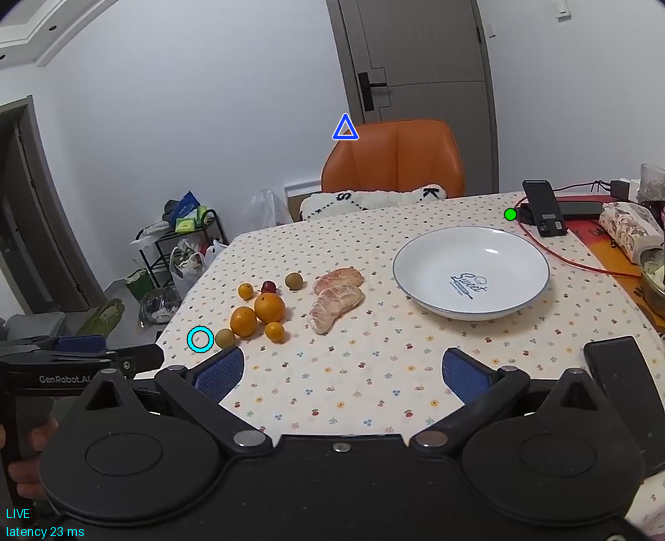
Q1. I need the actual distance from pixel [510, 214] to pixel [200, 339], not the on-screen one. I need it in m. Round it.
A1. 0.6 meters

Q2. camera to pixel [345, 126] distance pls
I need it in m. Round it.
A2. 1.7 meters

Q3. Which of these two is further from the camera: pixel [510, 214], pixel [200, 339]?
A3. Pixel [510, 214]

